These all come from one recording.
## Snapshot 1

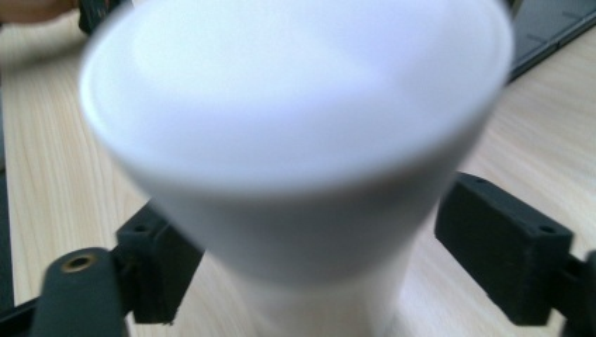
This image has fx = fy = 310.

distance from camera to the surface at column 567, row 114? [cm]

19.6

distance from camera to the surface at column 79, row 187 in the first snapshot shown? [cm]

19.8

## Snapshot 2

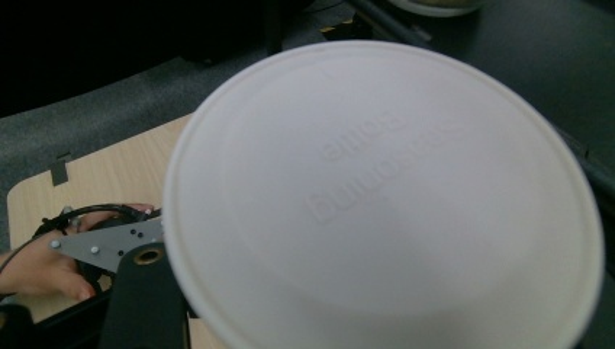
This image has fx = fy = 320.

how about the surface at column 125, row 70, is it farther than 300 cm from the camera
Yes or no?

no

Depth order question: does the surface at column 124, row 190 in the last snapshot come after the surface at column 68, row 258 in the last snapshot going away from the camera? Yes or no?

yes

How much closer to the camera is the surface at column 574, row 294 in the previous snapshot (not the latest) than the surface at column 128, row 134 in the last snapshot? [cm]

130.4

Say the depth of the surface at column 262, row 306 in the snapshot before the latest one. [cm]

14.0

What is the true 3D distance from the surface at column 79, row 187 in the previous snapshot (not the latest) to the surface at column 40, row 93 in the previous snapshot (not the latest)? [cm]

14.7

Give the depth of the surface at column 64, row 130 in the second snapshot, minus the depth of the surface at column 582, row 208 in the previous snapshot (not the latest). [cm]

121.5

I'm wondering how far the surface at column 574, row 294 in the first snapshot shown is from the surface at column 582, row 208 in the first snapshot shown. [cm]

13.3

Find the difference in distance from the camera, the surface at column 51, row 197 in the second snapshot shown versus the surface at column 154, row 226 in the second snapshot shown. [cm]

14.6

